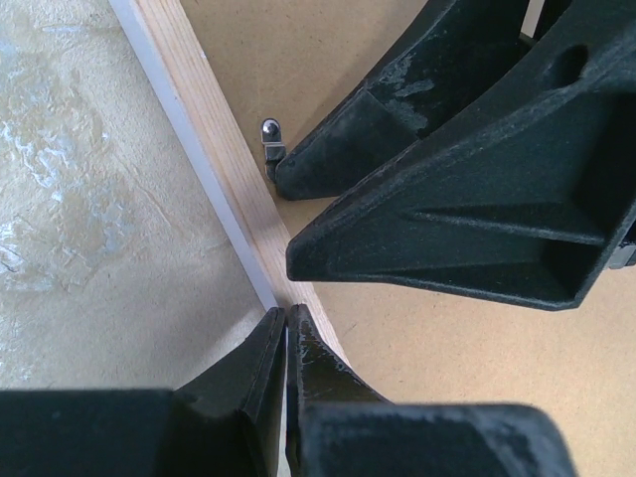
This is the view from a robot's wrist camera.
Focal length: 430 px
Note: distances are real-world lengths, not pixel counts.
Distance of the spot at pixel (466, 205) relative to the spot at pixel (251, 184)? ~2.7 in
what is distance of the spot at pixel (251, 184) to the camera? ~5.5 in
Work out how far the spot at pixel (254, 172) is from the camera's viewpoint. ~5.6 in
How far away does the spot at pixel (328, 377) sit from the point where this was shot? ~3.3 in
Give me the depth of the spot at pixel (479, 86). ~5.4 in
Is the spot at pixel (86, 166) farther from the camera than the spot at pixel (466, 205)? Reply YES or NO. YES
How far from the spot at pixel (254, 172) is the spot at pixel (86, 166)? ~2.1 in
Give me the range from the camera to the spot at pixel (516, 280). ~4.6 in
